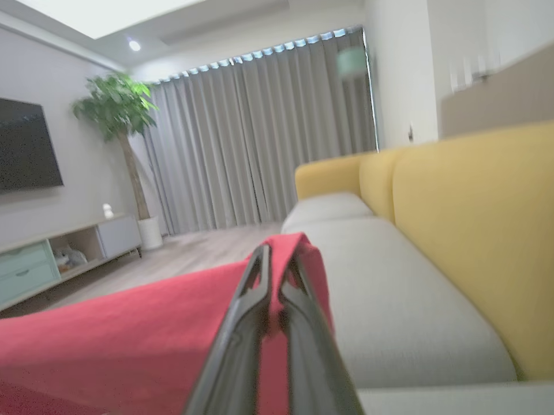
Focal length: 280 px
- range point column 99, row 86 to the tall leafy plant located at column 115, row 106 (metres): 0.29
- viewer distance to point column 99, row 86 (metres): 2.95
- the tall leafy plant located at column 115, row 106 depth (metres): 2.92
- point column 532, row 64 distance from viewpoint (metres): 0.83
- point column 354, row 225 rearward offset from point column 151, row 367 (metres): 1.19
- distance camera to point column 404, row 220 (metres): 1.25
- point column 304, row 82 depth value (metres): 3.48
